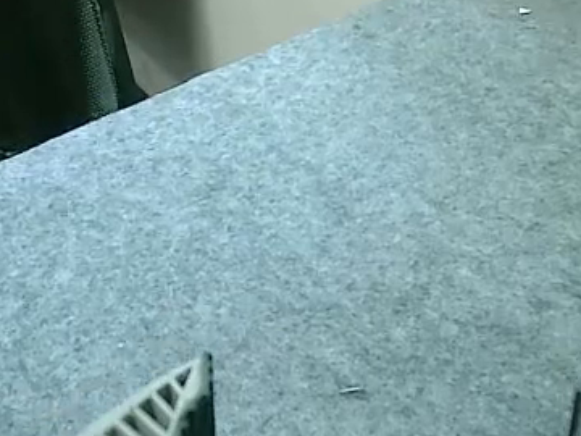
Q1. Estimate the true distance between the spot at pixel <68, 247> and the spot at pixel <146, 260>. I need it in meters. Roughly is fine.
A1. The distance is about 0.04 m.

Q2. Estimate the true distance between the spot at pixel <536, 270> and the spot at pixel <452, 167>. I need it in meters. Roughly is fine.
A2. The distance is about 0.08 m.

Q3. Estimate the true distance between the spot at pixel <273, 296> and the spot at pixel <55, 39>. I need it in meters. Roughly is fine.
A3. The distance is about 1.00 m.

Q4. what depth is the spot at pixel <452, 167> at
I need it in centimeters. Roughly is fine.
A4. Depth: 40 cm.

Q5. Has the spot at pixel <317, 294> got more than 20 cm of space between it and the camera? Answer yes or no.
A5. Yes.

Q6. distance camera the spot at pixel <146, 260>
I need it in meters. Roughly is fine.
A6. I'd say 0.37 m.

